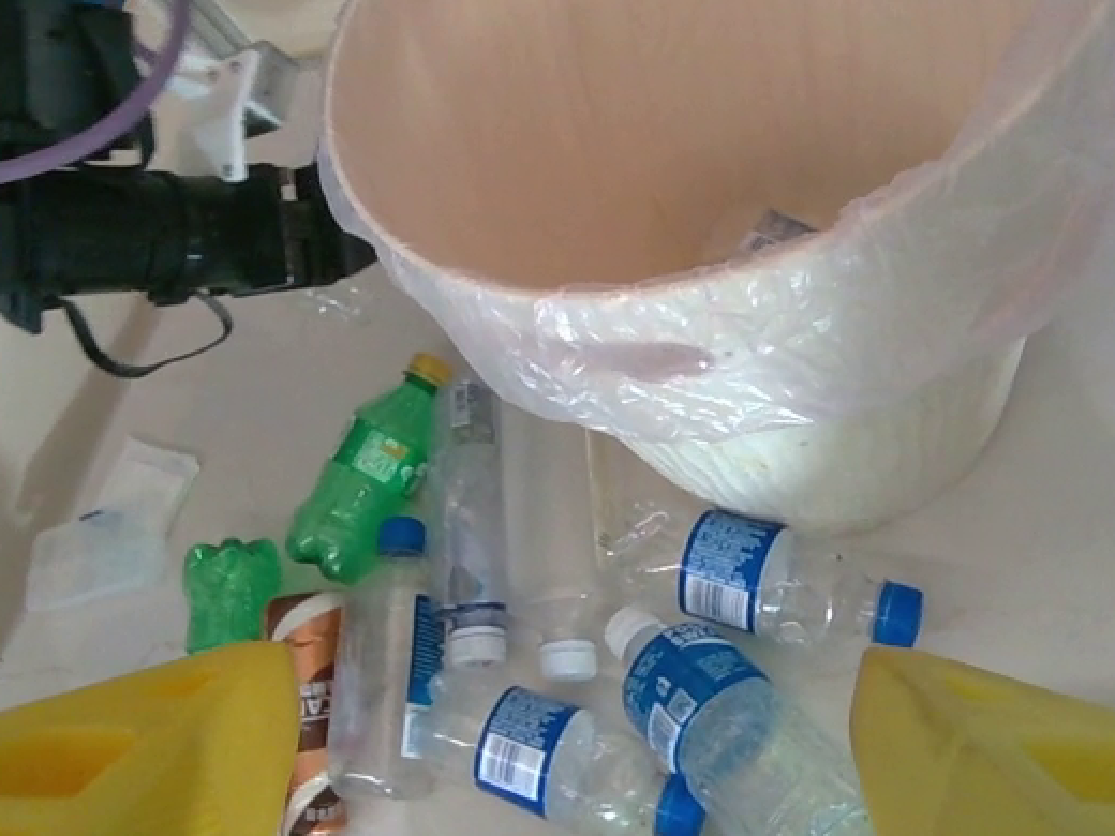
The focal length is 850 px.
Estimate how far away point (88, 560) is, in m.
0.657
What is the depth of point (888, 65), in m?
0.417
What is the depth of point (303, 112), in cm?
84.3
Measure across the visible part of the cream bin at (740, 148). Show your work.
Physical span ≈ 24.1 cm
Edge pixels: (329, 199), (1113, 199)
Span in pixels = 1113 − 329 = 784 px
